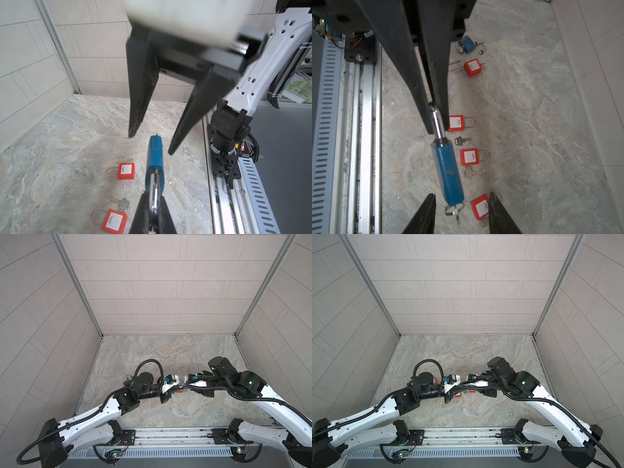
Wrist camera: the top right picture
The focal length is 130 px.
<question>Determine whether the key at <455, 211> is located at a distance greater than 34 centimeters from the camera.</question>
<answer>No</answer>
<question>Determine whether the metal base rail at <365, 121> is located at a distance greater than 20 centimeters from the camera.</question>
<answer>Yes</answer>
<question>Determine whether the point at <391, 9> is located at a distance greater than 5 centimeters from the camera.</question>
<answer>Yes</answer>
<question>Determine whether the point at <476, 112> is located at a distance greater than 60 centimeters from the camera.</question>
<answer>No</answer>
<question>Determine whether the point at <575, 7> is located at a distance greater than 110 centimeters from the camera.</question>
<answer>No</answer>
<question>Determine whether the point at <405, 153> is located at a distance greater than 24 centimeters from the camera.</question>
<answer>Yes</answer>
